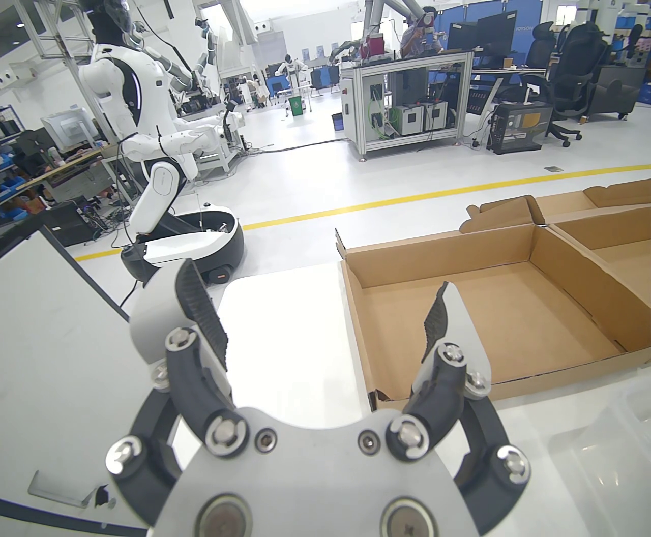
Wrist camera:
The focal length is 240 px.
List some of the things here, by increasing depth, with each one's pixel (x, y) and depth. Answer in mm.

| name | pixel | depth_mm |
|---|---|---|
| open cardboard box | [544, 315] | 313 |
| white humanoid robot | [130, 86] | 999 |
| black computer monitor | [495, 33] | 2128 |
| black computer monitor | [462, 36] | 2428 |
| black computer tower | [514, 127] | 2466 |
| black computer tower | [65, 221] | 2531 |
| blue partition panel | [443, 22] | 2768 |
| black office chair | [539, 55] | 3052 |
| green trash bin | [295, 102] | 5165 |
| black office chair | [316, 84] | 5483 |

